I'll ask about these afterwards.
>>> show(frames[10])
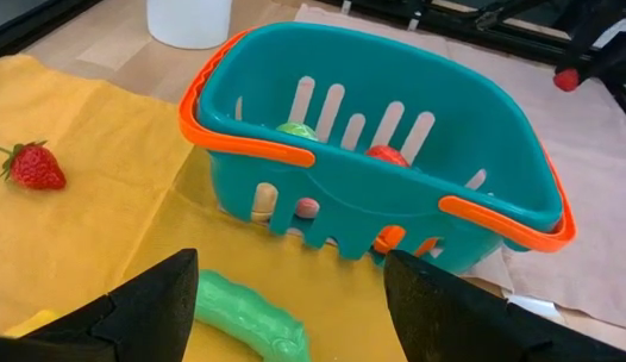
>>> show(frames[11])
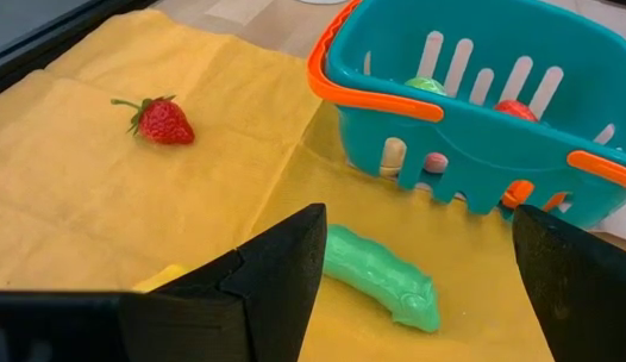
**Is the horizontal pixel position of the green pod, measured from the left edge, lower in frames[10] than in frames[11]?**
yes

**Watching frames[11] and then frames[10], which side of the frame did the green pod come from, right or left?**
right

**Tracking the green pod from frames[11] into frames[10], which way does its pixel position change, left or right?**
left

